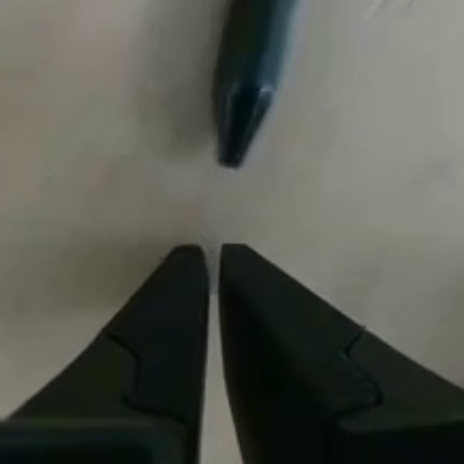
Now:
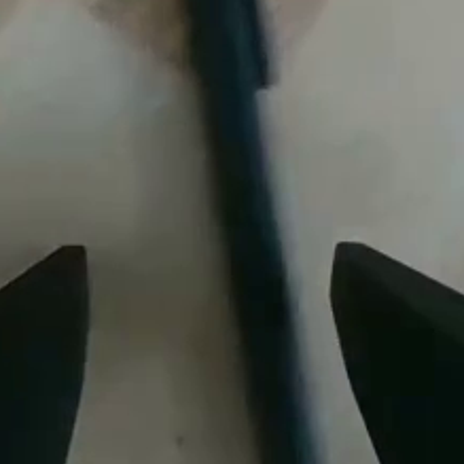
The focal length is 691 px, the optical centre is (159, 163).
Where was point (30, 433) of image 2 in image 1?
on the gripper
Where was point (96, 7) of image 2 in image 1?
out of view
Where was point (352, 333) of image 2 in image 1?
on the gripper
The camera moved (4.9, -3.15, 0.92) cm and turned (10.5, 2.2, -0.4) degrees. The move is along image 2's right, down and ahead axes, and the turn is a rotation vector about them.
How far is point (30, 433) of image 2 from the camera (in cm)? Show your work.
Match in image 1: it moves with the camera, so can't triangulate
Estimated depth ~ 7.4 cm
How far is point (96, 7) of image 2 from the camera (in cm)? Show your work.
Match in image 1: out of view, so can't triangulate
Estimated depth ~ 11.6 cm
